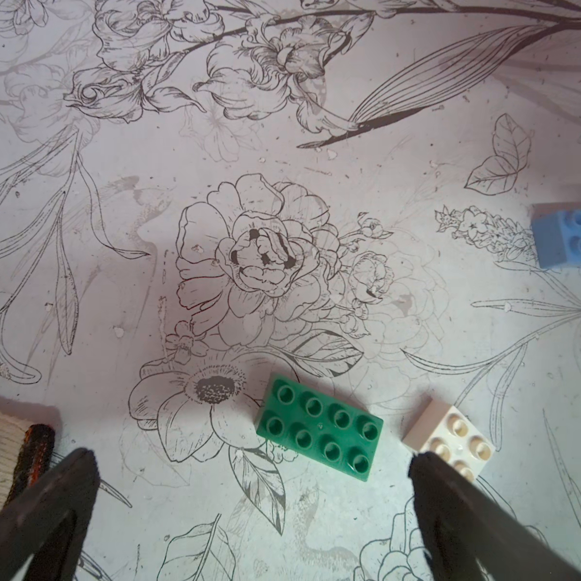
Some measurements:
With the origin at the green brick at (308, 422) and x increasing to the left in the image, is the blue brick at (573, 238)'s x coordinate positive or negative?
negative
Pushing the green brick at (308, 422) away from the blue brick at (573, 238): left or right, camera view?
left
